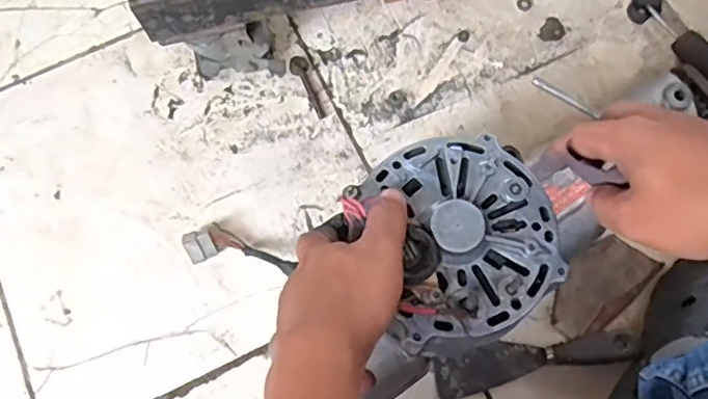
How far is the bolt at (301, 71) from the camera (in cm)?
68.9
